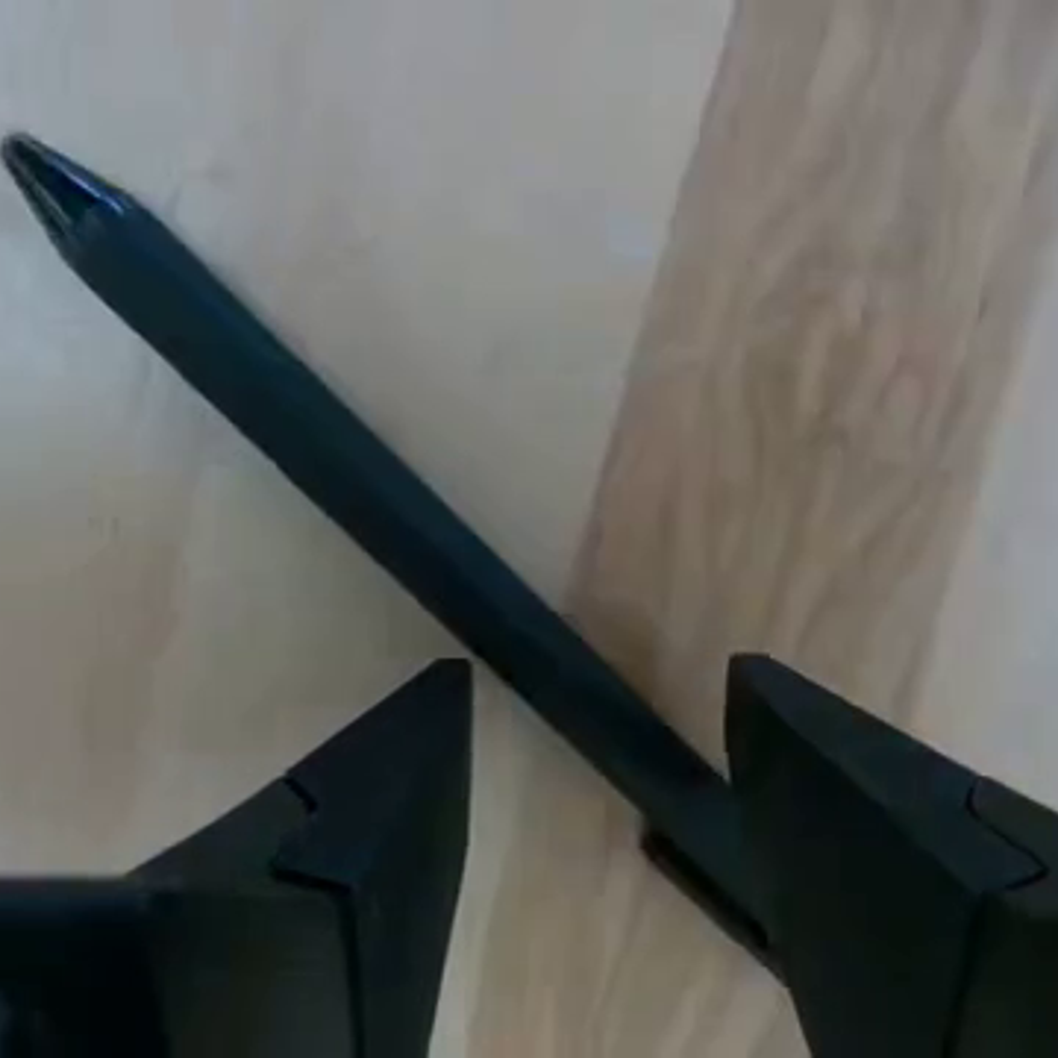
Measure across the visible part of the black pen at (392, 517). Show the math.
Physical span: about 1.0 cm
Opposite edges: (362, 549), (425, 483)
Span in the image = sqrt((425 - 362)^2 + (549 - 483)^2) = 91 px
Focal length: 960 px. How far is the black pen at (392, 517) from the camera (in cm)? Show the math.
Depth = focal length * physical span / span in the image = 960 * 1.0 / 91 = 10.5 cm
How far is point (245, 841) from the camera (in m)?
0.065
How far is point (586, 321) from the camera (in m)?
0.108
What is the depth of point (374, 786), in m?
0.073
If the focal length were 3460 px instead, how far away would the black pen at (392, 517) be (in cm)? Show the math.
Depth = focal length * physical span / span in the image = 3460 * 1.0 / 91 = 38.0 cm
